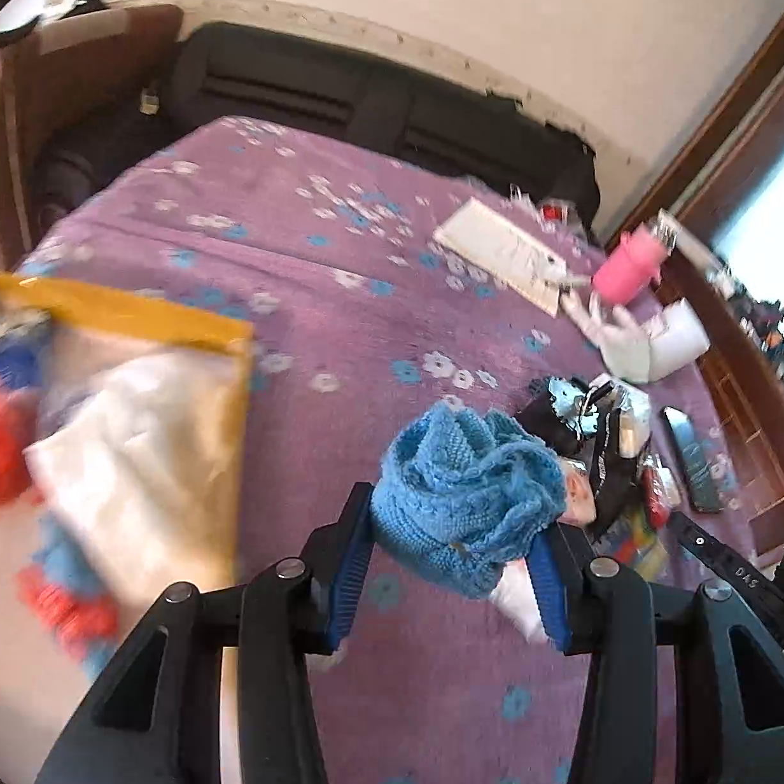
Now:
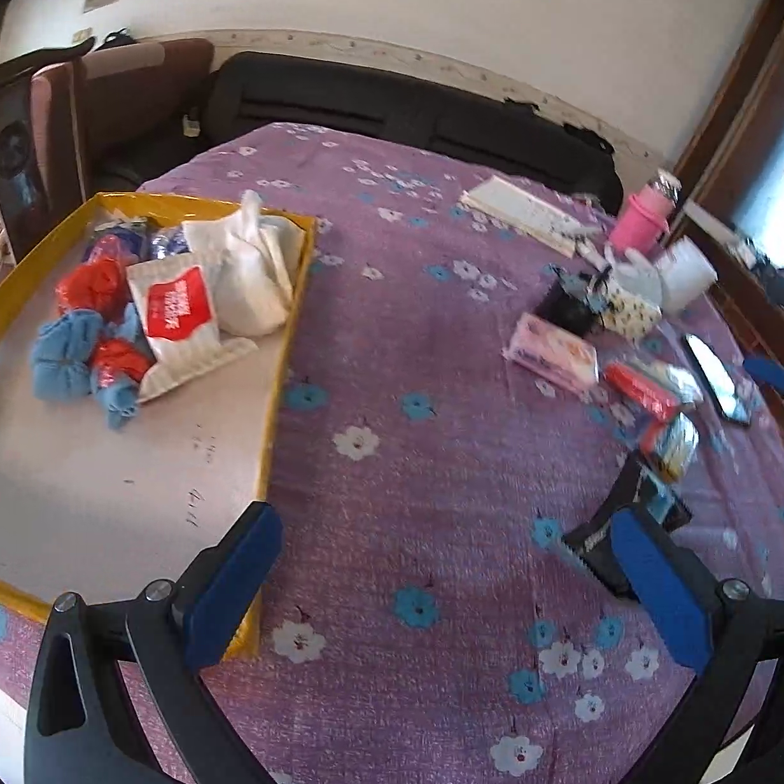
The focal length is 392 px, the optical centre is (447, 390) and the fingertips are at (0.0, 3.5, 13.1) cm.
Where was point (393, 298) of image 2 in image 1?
[348, 425]
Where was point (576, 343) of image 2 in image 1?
[570, 473]
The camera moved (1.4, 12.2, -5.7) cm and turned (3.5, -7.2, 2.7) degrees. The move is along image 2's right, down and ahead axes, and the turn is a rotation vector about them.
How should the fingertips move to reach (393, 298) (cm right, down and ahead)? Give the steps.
Match in image 1: (348, 425)
Lens distortion: small
Corrected for the turn = (348, 425) rotated by (-3.5, 7.2, -2.7) degrees = (401, 452)
Parallax in y = 452 − 298 = 154 px
Pixels from centre = 452 − 390 = 62 px
Depth = (focal length × move down − pixels from centre × move ahead) / parallax = (392 × 12.2 − 62 × (-5.7)) / 154 = (4782.4 − (-353.4)) / 154 = 5135.8 / 154 = 33.3 cm
Right of the camera ≈ -4.7 cm
Down from the camera ≈ -8.0 cm
Offset = (right, down, depth) − fingertips = (-4.7, -8.0, 33.3) − (0.0, 3.5, 13.1) = (-4.7, -11.5, 20.2) cm
If I closed now, would that point be between the fingertips? no
